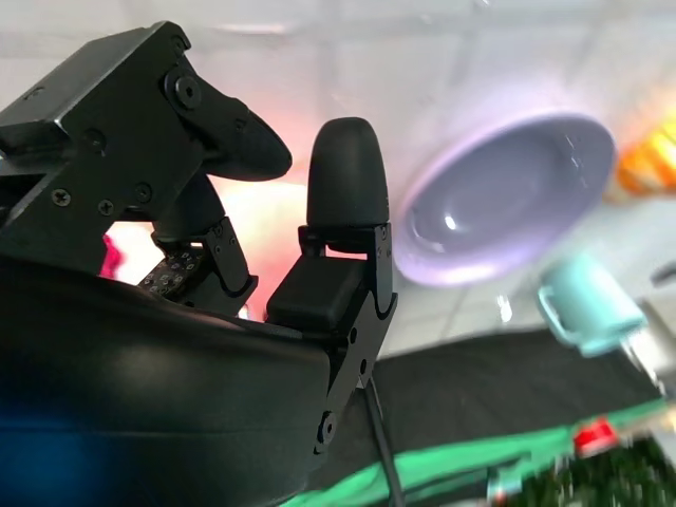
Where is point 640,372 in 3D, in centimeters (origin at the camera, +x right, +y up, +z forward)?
(81.5, -31.5, 112.0)

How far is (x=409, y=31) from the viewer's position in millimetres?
234

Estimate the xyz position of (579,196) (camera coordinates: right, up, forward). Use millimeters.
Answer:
(214, 53, 371)

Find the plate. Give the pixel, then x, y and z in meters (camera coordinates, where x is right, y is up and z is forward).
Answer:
(507, 202), at (0.155, 0.051, 0.387)

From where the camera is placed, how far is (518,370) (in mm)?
1053

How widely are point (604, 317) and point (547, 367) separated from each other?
705mm

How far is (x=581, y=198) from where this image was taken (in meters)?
0.370

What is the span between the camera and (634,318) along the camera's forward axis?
1.479 ft

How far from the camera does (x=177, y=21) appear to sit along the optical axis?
0.643 feet

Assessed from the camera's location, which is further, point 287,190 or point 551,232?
point 551,232

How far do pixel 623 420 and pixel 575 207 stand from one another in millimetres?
962

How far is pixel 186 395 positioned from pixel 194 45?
0.646 ft

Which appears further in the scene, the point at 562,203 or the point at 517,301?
the point at 517,301

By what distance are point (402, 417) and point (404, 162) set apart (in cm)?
73.2

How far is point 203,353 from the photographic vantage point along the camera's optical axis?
68 millimetres

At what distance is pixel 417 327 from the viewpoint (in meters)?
0.551

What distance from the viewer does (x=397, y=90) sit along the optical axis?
262mm

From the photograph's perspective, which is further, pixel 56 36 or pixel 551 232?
pixel 551 232
